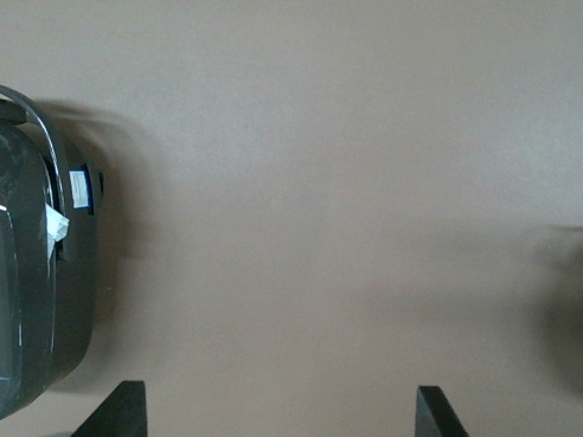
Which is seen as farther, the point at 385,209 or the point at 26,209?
the point at 385,209

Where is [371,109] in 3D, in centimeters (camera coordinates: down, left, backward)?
(-14.4, -10.6, -61.0)

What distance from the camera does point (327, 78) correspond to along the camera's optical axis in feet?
2.005

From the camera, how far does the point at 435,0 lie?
1.938ft

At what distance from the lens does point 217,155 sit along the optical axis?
0.633 m

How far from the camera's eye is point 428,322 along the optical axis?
629mm

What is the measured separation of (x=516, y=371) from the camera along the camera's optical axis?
0.623 m

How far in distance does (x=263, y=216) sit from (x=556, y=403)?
1.614 feet

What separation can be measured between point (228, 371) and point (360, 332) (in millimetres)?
200

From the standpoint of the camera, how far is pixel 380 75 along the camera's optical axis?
0.605 meters

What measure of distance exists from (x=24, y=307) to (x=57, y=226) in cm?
9.0

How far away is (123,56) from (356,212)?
0.376 m

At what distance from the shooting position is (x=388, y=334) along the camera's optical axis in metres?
0.635

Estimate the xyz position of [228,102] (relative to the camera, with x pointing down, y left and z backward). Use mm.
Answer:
(-155, 84, -625)

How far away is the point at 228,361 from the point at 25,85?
0.474m

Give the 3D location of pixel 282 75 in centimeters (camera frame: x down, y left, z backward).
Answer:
(-18.9, 1.1, -61.6)

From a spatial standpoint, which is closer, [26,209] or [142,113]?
[26,209]

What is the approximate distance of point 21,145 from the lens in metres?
0.499

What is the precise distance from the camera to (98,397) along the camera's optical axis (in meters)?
0.681

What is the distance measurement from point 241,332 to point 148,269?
15.8cm
